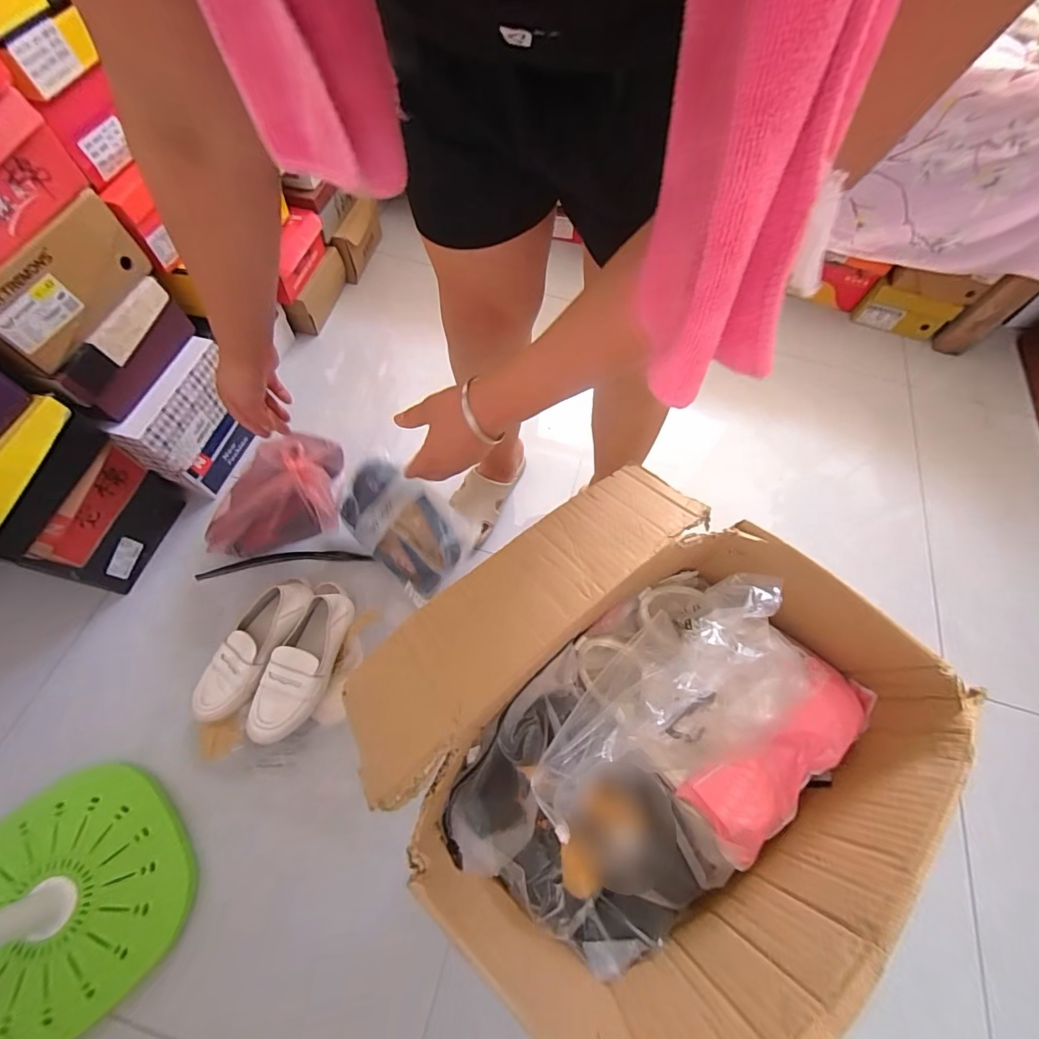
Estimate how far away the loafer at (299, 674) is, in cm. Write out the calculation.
Endpoints: (337, 586), (266, 745)
Physical size ≈ 30.4 cm
Size in pixels = √((337 - 266)² + (745 - 586)²) = 174 px
Focal length ≈ 450 px
Distance = focal length × physical size / size in pixels = 450 × 30.4 / 174 = 78.6 cm
